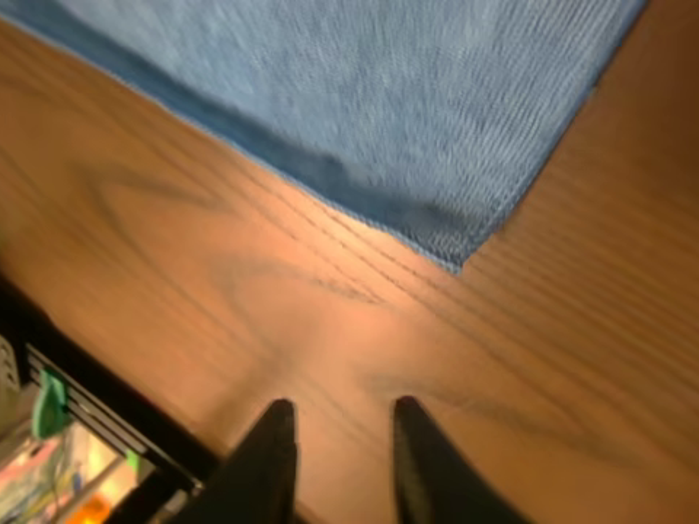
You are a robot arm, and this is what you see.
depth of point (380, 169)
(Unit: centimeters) 17.4 centimeters
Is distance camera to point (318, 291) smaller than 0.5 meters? yes
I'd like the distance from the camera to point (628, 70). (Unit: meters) 0.128 meters
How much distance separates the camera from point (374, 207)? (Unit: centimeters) 17.9 centimeters
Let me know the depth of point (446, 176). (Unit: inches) 6.5 inches
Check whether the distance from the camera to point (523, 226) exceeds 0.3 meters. no
